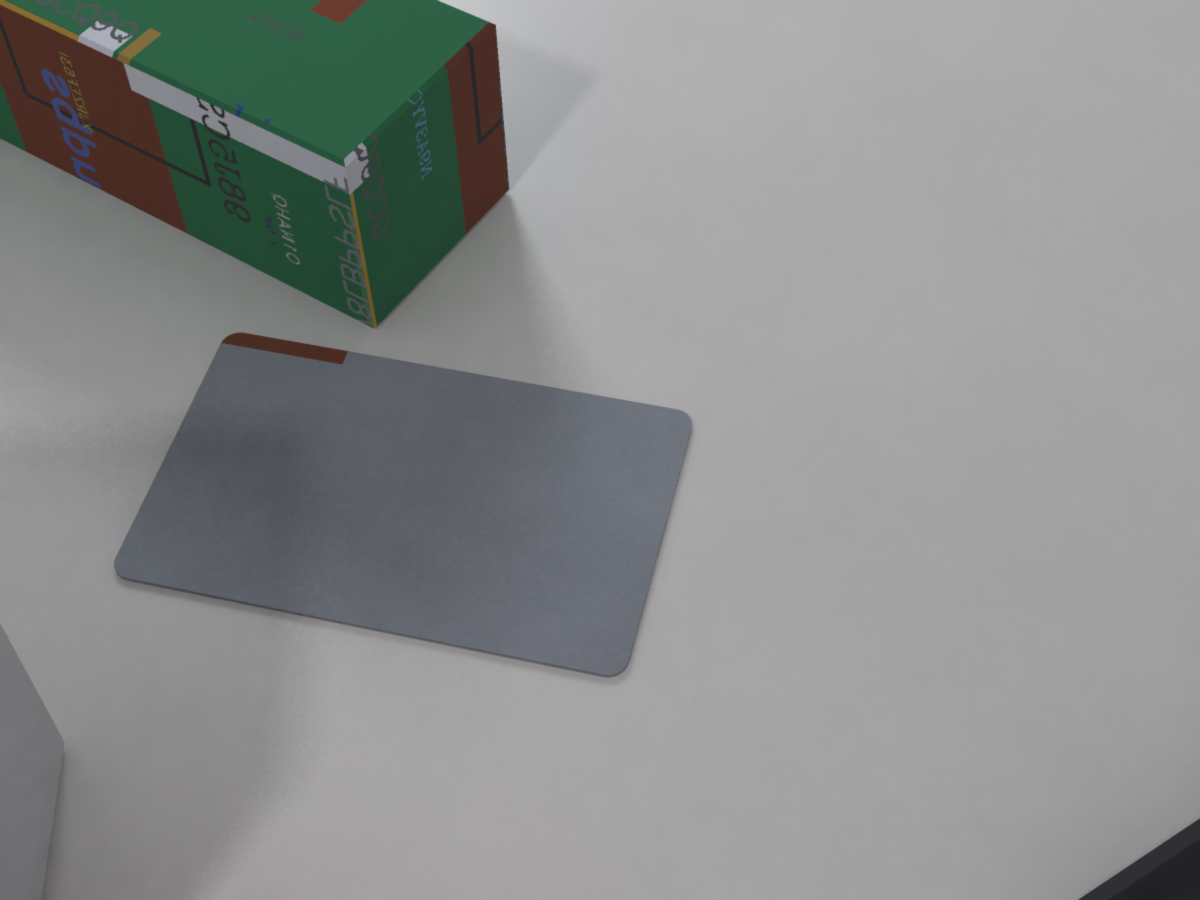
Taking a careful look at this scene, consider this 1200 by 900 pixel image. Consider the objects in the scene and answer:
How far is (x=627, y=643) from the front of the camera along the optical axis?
278 mm

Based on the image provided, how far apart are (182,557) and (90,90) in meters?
0.090

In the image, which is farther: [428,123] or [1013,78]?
[1013,78]

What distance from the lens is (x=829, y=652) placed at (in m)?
0.277

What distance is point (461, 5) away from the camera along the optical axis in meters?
0.375

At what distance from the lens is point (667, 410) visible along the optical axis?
0.306 m

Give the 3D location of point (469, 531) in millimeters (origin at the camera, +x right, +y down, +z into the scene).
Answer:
(-21, 13, 291)

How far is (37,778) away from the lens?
0.255 meters

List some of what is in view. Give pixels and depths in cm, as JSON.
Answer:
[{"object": "card", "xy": [414, 502], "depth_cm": 29.5}]

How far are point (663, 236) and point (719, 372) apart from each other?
0.114 ft

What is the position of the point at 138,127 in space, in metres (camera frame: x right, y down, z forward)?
(-0.082, -0.058, 0.317)

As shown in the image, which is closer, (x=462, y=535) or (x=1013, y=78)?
(x=462, y=535)

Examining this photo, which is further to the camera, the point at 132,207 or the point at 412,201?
the point at 132,207

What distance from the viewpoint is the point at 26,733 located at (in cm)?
25.1

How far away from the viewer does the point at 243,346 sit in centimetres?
31.7

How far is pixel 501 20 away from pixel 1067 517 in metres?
0.162

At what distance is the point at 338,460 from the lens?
0.301m

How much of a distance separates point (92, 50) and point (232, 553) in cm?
9.2
